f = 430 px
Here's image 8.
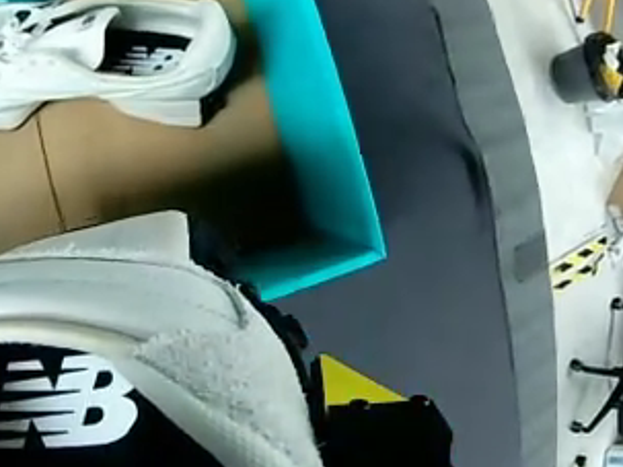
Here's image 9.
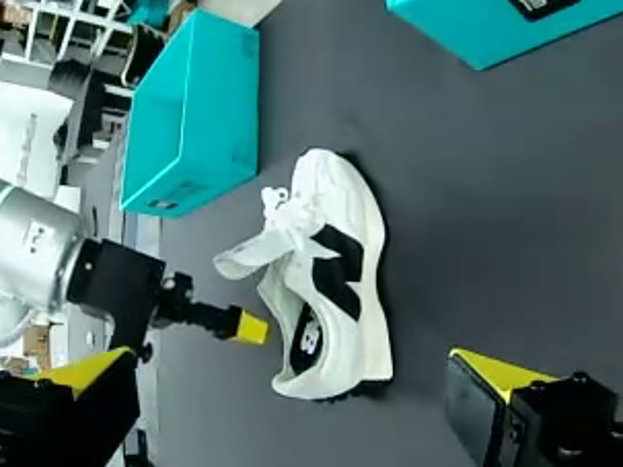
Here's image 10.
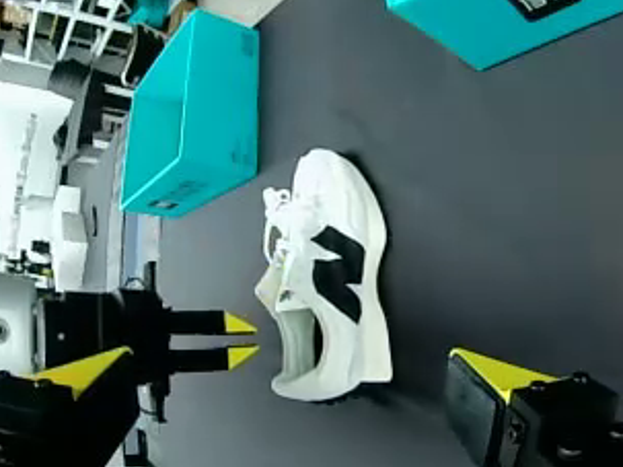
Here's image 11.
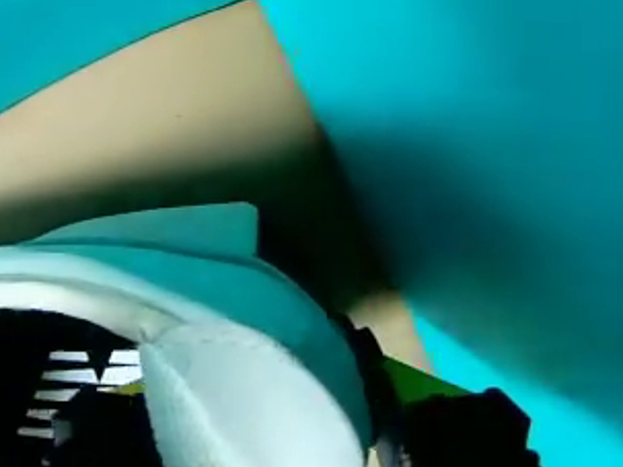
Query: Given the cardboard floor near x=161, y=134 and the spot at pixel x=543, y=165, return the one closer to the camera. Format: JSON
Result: {"value": "spot at pixel x=543, y=165"}
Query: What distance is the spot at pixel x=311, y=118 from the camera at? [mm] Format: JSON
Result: {"value_mm": 156}
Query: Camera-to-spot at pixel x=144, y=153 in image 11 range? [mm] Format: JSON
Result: {"value_mm": 144}
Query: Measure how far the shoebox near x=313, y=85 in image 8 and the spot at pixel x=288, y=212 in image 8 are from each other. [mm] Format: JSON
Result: {"value_mm": 140}
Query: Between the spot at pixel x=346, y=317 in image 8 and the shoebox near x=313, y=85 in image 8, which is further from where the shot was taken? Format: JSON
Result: {"value": "spot at pixel x=346, y=317 in image 8"}
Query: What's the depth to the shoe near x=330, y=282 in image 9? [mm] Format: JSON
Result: {"value_mm": 432}
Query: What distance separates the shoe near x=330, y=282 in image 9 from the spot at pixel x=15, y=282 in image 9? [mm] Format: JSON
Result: {"value_mm": 297}
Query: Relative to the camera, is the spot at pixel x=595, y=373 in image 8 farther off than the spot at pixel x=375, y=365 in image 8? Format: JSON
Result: {"value": true}
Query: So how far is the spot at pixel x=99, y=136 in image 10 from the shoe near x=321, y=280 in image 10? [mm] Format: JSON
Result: {"value_mm": 3532}
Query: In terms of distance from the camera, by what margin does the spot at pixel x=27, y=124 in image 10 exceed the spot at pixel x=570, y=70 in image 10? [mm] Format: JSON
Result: {"value_mm": 3378}
